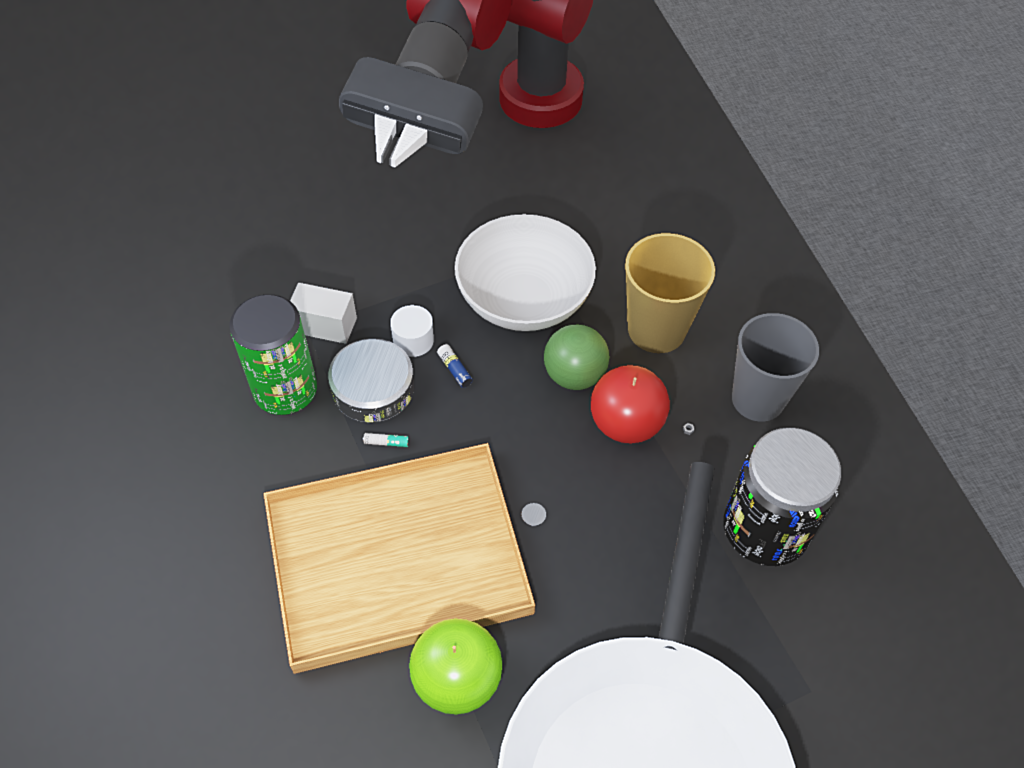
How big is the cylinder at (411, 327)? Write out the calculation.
Physical size ≈ 5.3 cm
Edge pixels: (410, 306), (414, 356)
Size in pixels = √((414 − 410)² + (356 − 306)²) = 50 px
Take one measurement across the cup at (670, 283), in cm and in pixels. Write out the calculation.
Physical size ≈ 12.1 cm
Edge pixels: (670, 234), (670, 350)
Size in pixels = 350 − 234 = 116 px
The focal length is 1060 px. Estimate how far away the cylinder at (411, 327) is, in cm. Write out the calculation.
Distance from the camera = focal length × physical size ÷ size in pixels = 1060 × 5.3 ÷ 50 = 112.4 cm
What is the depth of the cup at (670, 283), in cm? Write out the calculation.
Distance from the camera = focal length × physical size ÷ size in pixels = 1060 × 12.1 ÷ 116 = 110.6 cm
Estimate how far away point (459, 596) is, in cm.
97.2
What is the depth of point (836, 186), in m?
2.418
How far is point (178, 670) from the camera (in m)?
0.934
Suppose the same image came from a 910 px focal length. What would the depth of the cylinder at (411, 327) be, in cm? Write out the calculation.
Distance from the camera = focal length × physical size ÷ size in pixels = 910 × 5.3 ÷ 50 = 96.5 cm
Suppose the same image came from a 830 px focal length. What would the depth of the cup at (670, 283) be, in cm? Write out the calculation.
Distance from the camera = focal length × physical size ÷ size in pixels = 830 × 12.1 ÷ 116 = 86.6 cm
